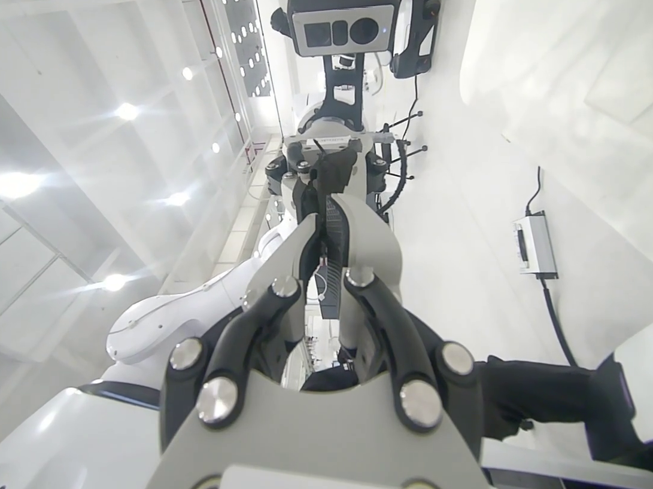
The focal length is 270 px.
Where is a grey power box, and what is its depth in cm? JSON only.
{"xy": [534, 244], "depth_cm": 109.5}
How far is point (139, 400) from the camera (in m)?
0.374
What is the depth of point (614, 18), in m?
0.184
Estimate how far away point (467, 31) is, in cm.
182.6
